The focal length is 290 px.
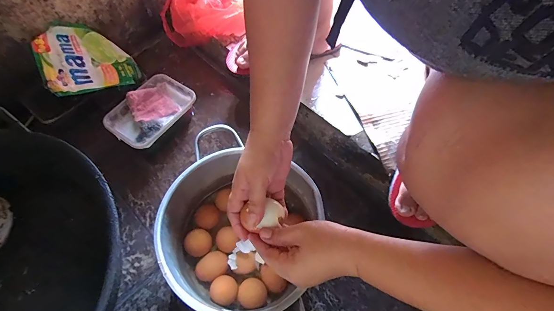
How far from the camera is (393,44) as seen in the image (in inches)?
26.37

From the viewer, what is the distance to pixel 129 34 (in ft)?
2.279

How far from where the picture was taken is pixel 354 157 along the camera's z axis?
55.5cm

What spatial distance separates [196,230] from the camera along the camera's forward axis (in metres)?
0.459

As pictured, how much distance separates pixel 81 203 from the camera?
1.726ft

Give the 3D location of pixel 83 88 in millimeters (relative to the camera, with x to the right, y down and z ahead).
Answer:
(-407, -141, 581)

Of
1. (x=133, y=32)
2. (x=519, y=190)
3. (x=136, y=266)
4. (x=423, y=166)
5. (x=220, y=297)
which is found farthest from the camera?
(x=133, y=32)

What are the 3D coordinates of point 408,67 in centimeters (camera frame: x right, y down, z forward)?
(28.1, -18.8, 63.7)

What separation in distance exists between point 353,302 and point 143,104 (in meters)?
0.554

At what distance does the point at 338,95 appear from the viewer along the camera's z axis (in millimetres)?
596

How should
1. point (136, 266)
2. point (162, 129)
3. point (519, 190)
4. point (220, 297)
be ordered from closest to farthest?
point (519, 190) < point (220, 297) < point (136, 266) < point (162, 129)

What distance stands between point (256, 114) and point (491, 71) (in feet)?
0.715

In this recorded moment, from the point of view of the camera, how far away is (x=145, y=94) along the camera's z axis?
60.5cm

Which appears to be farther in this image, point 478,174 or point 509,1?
point 478,174

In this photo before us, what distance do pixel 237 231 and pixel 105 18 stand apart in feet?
1.966

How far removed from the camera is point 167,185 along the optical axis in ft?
1.834

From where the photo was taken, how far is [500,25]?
144 millimetres

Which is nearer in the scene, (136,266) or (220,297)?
(220,297)

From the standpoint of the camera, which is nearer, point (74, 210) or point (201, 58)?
point (74, 210)

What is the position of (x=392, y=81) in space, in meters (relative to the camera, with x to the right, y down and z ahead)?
(0.244, -0.156, 0.625)

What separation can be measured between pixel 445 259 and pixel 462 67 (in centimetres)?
15.6

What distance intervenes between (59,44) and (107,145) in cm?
22.3

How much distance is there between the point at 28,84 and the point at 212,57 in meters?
0.394
